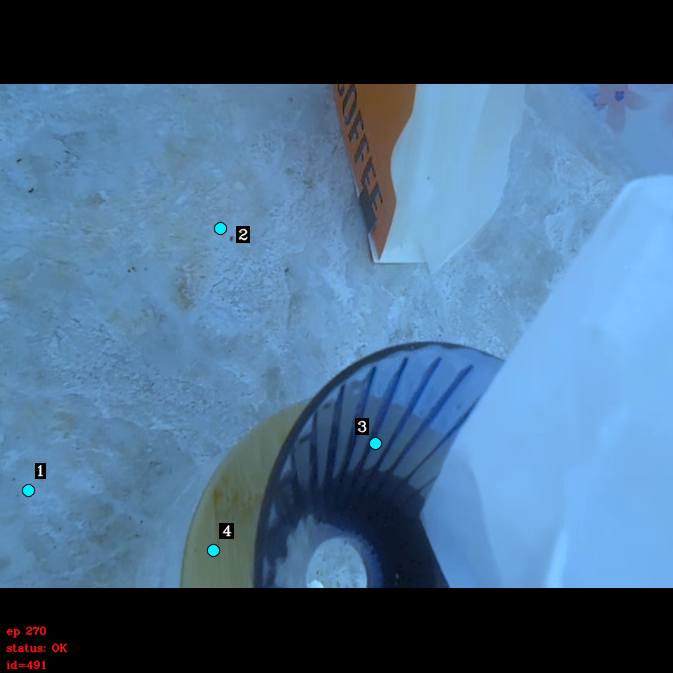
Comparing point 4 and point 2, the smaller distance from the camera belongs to point 4.
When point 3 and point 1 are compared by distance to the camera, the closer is point 3.
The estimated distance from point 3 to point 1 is 0.168m.
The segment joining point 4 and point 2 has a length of 0.201m.
